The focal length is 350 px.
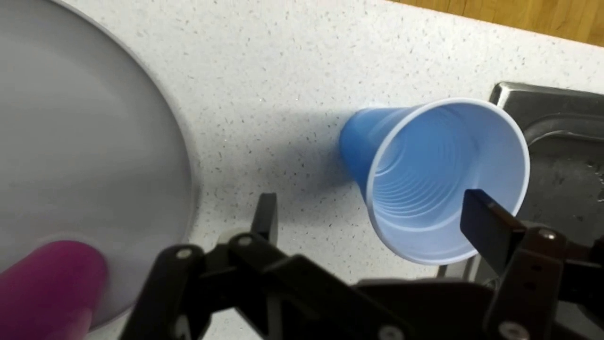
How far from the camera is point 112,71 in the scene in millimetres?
238

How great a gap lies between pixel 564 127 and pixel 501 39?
125 mm

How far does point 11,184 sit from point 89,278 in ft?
0.285

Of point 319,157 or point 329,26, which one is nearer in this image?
point 329,26

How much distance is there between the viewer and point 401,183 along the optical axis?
0.281m

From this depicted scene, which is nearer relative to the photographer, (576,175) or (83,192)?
(83,192)

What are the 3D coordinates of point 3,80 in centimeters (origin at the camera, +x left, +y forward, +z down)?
(19.7, 22.7, -5.9)

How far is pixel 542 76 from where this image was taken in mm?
315

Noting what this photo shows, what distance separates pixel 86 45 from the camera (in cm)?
23.0

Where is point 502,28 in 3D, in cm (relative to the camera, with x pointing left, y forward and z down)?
(-16.7, 29.1, -11.9)

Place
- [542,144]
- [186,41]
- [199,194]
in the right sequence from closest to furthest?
[186,41]
[199,194]
[542,144]

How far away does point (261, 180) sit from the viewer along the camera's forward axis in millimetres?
284

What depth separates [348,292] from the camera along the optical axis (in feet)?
0.280

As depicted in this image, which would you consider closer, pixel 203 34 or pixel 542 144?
pixel 203 34

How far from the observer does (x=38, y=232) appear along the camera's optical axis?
10.12 inches

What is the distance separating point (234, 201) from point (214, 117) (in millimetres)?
70

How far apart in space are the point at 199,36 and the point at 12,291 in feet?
0.628

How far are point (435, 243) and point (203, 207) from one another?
177 millimetres

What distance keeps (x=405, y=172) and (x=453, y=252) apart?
0.281 feet

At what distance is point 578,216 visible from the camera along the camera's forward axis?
1.279 feet

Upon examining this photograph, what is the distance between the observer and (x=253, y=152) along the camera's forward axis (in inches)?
10.86

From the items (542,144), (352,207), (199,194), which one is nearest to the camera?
(199,194)

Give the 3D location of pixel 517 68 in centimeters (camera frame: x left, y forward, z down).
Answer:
(-18.8, 30.6, -9.0)
